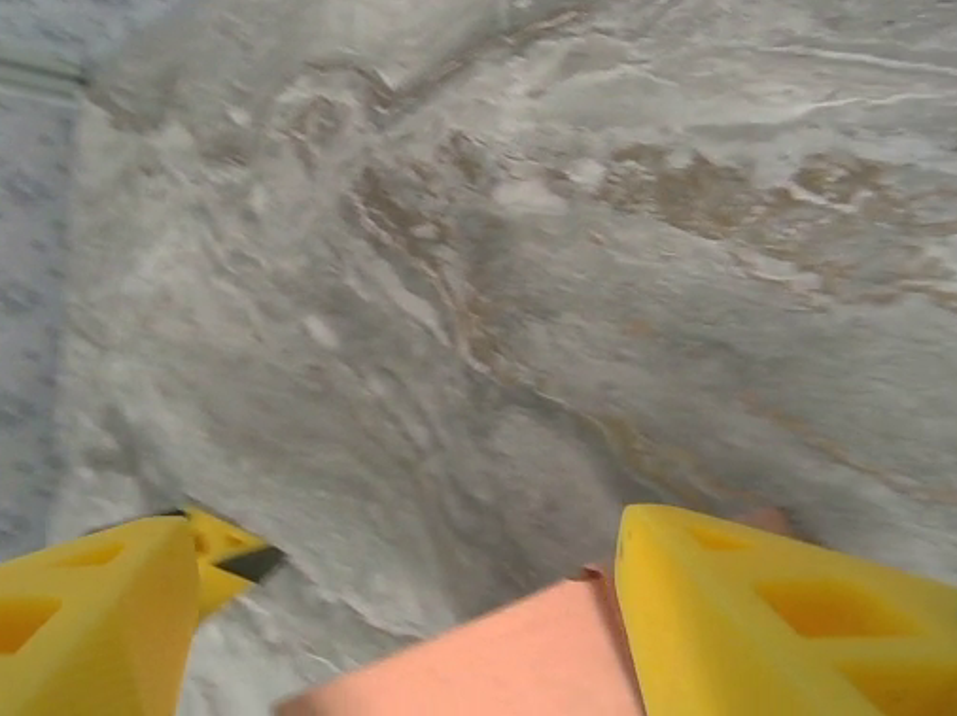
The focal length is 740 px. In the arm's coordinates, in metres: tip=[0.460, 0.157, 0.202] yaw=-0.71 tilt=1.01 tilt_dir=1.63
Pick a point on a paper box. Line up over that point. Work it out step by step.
Paper box: pixel (509, 671)
Going straight down, the gripper lands at: (877, 466)
Offset right in the picture ≈ -0.057 m
Offset up in the picture ≈ -0.045 m
Picture right, in the arm's axes = (cos(yaw), sin(yaw)) = (cos(-0.71), sin(-0.71)) = (0.758, -0.652)
Picture up, in the arm's axes = (-sin(yaw), cos(yaw)) = (0.652, 0.758)
Move = offset right · picture right + offset up · picture up = -0.057 · (0.758, -0.652) + (-0.045) · (0.652, 0.758) = (-0.073, 0.003) m
Goal = tip + move = (0.460, 0.157) + (-0.073, 0.003) = (0.387, 0.160) m
Distance to move = √((-0.073)² + 0.003²) = 0.073 m
Already lined up (within 0.02 m)? 0.073 ≥ 0.02, so no
